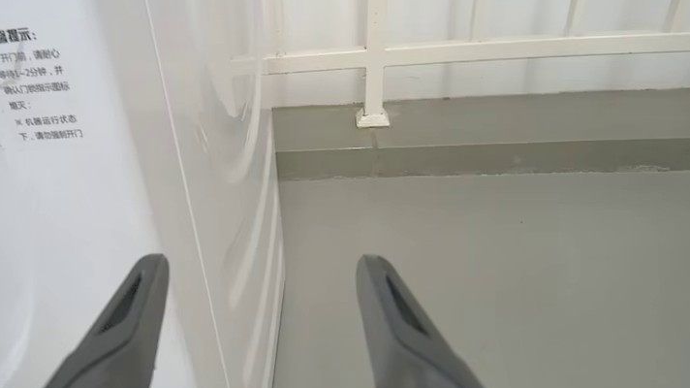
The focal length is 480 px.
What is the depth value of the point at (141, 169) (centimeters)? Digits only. 20.4
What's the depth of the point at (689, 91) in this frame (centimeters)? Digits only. 135.2
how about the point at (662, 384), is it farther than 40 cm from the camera yes
